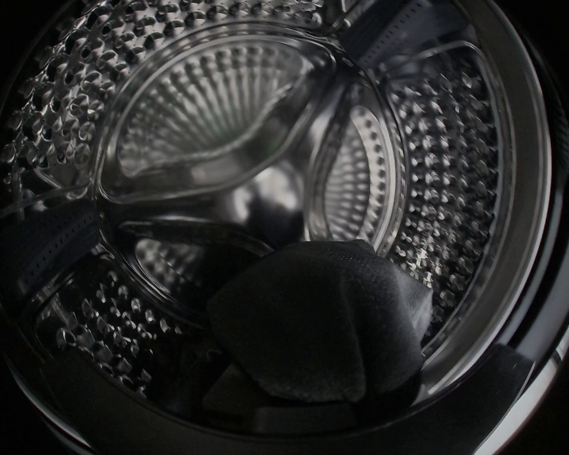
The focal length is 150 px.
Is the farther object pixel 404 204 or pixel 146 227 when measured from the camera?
pixel 404 204

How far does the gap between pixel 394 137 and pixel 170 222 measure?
372 mm

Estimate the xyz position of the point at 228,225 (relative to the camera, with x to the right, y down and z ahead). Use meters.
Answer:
(-0.062, -0.002, 0.166)

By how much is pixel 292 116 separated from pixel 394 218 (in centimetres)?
26.5

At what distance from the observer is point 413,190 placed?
221mm

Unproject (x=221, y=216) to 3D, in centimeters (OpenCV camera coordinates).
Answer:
(-6.8, -1.2, 16.3)

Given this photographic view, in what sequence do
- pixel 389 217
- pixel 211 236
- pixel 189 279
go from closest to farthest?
1. pixel 211 236
2. pixel 189 279
3. pixel 389 217

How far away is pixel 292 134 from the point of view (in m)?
0.148

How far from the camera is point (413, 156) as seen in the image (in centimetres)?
20.1

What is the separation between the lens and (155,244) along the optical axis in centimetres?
17.5

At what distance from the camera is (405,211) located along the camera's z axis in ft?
0.805

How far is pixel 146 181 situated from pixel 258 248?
0.522 ft

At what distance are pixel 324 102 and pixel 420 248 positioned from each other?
0.272 m

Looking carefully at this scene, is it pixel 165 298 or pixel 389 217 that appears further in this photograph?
pixel 389 217

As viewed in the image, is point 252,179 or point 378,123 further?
point 378,123

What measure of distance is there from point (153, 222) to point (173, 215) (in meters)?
0.035

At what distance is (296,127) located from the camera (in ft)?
0.490

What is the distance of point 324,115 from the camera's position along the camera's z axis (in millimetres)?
160

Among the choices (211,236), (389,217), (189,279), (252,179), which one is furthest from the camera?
(389,217)

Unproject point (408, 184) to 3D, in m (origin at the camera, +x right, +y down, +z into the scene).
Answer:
(0.227, -0.078, 0.227)

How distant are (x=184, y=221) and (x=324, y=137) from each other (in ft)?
0.634

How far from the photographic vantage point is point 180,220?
16.4 centimetres

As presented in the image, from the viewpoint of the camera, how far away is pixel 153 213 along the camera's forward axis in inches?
6.14
